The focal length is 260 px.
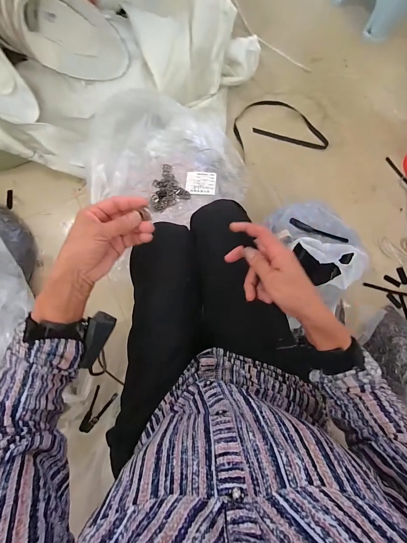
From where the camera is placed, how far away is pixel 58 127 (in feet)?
2.472

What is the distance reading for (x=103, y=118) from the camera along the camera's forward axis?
0.681 m

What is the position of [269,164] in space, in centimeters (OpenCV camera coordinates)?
(21.7, -35.0, 86.7)

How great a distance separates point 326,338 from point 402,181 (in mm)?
836

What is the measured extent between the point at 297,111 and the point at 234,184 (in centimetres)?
41.7

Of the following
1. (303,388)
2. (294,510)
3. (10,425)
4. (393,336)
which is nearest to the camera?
(294,510)

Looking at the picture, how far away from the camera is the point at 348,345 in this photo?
30.8 cm

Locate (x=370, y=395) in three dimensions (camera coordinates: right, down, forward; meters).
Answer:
(0.194, 0.143, 0.306)

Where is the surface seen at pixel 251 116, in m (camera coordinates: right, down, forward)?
(0.159, -0.517, 0.881)

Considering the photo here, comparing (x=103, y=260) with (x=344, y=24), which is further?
(x=344, y=24)

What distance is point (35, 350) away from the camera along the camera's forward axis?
0.292 metres

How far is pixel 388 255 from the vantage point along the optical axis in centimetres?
85.6

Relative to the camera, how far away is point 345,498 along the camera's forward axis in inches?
7.30

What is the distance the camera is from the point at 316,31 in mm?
902

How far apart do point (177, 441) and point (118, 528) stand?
3.11 inches

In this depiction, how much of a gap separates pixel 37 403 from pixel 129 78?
2.773 ft

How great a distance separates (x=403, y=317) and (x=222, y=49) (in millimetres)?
988

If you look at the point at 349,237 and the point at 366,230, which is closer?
the point at 349,237

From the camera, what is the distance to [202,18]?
72.2cm

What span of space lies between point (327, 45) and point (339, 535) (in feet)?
4.022

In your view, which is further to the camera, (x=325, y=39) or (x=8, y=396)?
(x=325, y=39)

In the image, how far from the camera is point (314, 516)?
0.592 ft

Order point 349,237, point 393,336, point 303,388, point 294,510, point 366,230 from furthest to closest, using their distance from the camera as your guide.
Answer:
point 366,230
point 393,336
point 349,237
point 303,388
point 294,510
